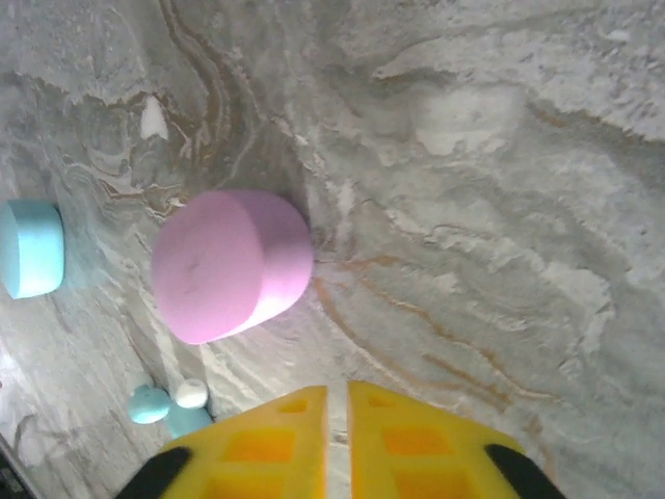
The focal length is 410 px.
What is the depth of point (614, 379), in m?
0.080
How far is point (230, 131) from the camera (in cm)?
14.1
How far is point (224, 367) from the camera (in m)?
0.159
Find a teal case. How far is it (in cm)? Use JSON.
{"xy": [29, 247], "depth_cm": 22.6}
